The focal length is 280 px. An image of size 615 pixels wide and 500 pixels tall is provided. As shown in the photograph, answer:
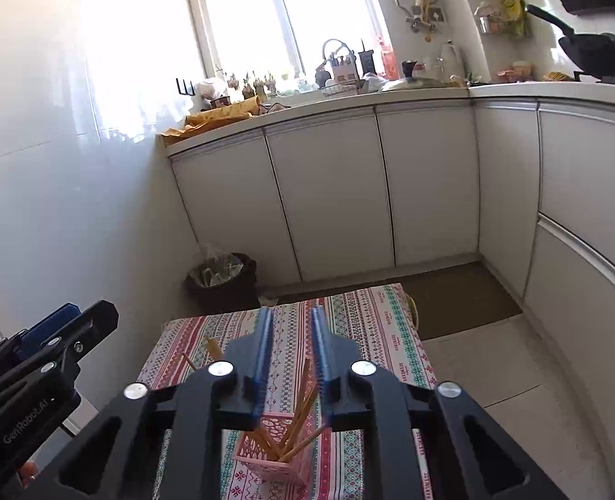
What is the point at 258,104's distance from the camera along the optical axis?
3.476ft

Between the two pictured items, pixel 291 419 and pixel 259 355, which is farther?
pixel 291 419

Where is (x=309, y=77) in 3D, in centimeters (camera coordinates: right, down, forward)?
(2.1, -98.0, 137.1)

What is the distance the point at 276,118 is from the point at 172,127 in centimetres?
49.2

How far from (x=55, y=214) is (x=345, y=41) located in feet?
5.271

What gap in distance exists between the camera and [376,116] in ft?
2.912

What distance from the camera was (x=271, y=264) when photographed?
1.169 metres

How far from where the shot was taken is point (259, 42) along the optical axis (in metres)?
1.310

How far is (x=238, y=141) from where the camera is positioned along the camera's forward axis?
94.6 cm

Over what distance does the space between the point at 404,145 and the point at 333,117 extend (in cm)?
27.5

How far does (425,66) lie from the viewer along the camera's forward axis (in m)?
1.143

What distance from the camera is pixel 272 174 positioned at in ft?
3.279

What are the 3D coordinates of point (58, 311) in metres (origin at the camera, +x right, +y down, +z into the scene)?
(-0.158, 0.040, 0.122)

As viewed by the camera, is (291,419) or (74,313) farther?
(291,419)

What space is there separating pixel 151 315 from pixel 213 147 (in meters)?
0.639

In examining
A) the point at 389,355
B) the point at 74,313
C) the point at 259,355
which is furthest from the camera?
the point at 389,355

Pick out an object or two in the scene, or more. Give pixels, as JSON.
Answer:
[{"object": "basket", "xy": [272, 456]}]

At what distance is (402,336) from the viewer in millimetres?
505
